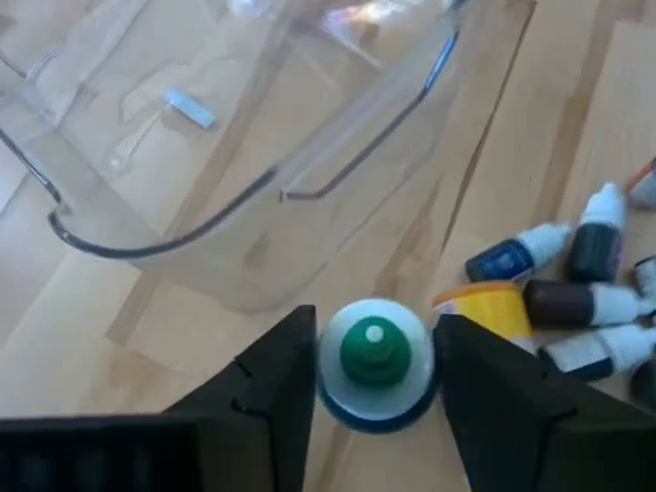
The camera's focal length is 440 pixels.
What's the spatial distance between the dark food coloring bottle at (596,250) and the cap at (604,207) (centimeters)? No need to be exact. They're about 2 centimeters apart.
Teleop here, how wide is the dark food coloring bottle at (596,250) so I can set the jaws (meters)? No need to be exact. That'd be about 0.02 meters.
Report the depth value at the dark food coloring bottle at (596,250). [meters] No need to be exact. Maybe 0.18 meters.
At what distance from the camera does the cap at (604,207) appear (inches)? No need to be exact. The depth is 8 inches.
